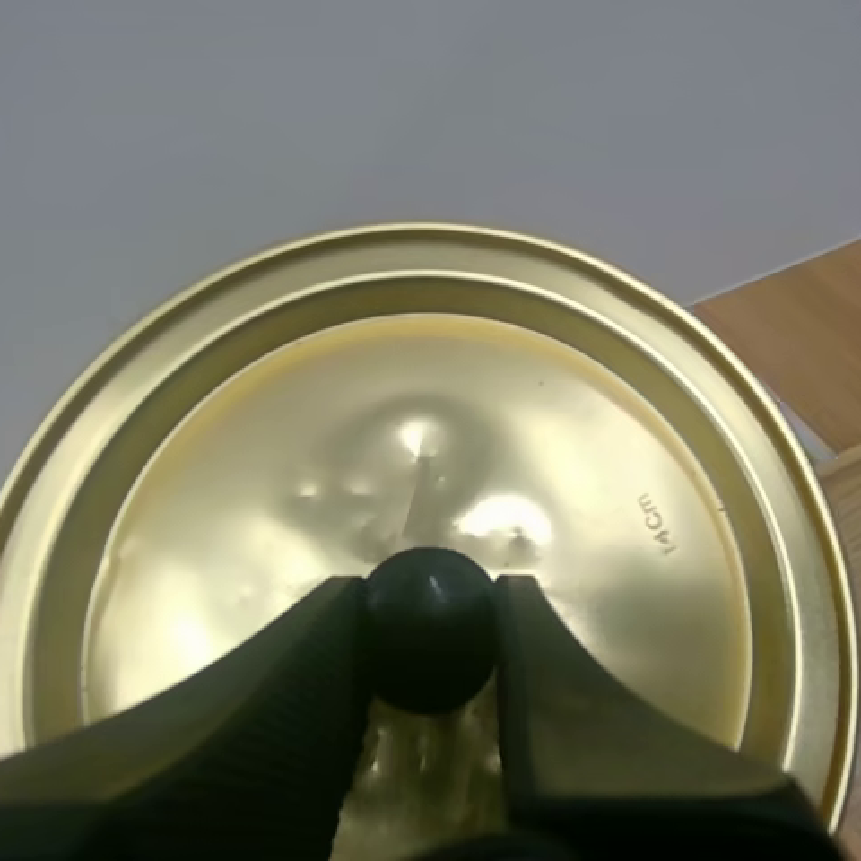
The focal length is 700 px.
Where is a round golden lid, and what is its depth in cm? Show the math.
Pixel: (372, 393)
Opposite edges: (7, 485), (834, 537)
Size in the image = √((834 − 7)² + (537 − 485)²) = 829 px
Physical size ≈ 16.2 cm
Depth = focal length × physical size / size in the image = 700 × 16.2 / 829 = 13.7 cm
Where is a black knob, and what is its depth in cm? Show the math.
Pixel: (431, 635)
Opposite edges: (431, 547), (431, 713)
Size in the image = 713 − 547 = 166 px
Physical size ≈ 2.8 cm
Depth = focal length × physical size / size in the image = 700 × 2.8 / 166 = 11.8 cm
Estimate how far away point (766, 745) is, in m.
0.13
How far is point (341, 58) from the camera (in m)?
0.25
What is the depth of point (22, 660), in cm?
12.8
